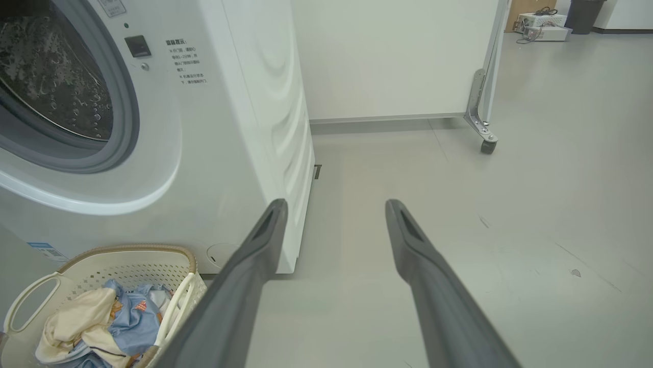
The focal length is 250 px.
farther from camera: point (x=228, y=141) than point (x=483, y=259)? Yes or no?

no

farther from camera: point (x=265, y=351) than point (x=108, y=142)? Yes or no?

yes

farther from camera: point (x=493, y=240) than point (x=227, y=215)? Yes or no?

yes

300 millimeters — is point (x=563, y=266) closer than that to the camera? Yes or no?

no

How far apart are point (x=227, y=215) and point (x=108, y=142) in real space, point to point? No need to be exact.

187 millimeters

